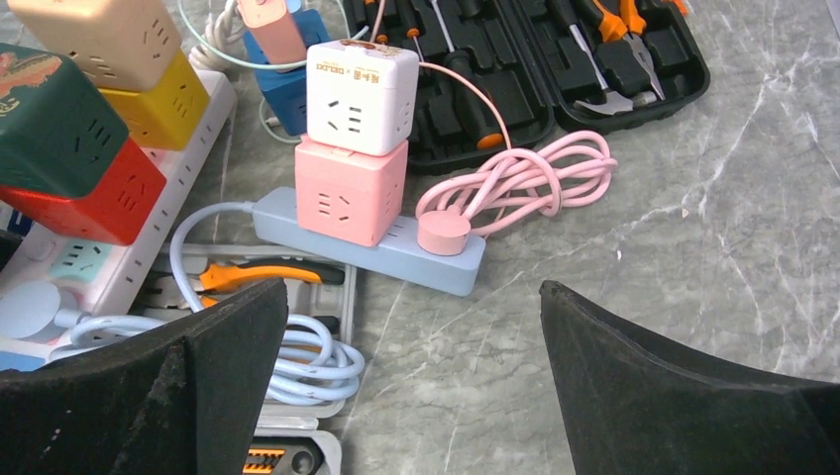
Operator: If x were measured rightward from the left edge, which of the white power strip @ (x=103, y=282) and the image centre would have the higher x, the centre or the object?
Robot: The centre
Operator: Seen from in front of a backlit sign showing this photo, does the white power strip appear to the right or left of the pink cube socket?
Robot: Left
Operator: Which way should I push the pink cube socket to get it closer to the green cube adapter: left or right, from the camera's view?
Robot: Left
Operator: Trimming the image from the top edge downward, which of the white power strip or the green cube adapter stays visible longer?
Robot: The white power strip
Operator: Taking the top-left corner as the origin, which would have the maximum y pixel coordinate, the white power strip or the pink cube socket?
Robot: The white power strip
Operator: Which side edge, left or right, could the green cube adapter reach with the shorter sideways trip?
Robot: Left
